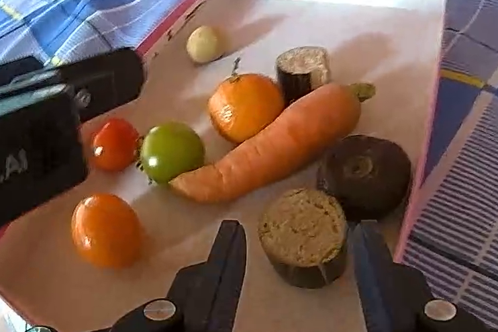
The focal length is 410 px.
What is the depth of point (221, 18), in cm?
32.3
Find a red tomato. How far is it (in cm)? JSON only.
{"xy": [115, 144], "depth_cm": 21.4}
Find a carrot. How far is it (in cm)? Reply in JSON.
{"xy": [324, 117], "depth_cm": 19.8}
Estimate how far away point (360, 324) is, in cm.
15.1
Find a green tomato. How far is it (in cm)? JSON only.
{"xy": [171, 150], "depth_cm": 19.5}
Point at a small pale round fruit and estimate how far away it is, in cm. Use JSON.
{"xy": [205, 44], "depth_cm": 27.2}
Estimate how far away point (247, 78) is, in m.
0.215
